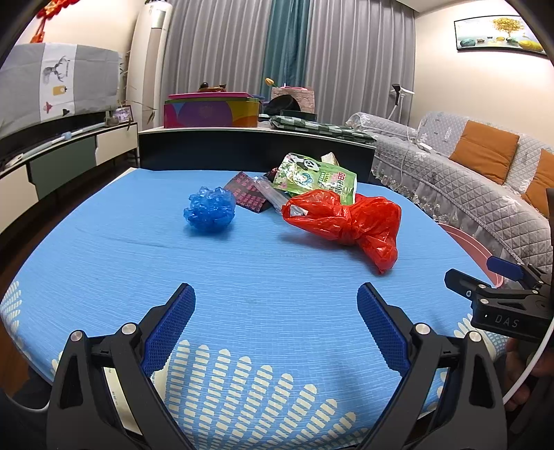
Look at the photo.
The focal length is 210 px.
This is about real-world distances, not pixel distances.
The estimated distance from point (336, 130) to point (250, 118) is 7.9 in.
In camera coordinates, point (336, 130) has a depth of 17.8 in.
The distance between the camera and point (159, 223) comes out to 10.0 in.
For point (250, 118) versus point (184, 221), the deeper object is point (250, 118).
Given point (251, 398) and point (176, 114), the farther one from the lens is point (176, 114).
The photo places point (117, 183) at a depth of 13.4 in.
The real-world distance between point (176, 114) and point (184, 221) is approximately 13.1 in.
